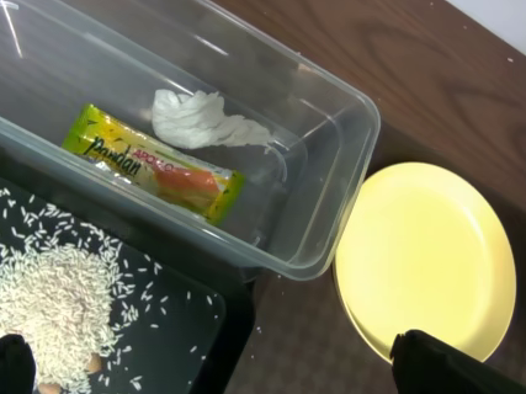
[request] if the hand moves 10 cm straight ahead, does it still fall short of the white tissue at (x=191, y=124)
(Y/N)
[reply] Y.
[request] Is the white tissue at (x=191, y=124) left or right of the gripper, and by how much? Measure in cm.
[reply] 1.4 cm to the left.
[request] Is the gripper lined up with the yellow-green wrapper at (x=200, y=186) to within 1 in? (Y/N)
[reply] N.
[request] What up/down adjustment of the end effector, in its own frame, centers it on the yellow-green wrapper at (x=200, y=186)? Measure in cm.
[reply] 4.6 cm down.
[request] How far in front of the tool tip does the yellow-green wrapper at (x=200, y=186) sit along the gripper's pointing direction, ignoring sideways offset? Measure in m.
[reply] 0.216 m.
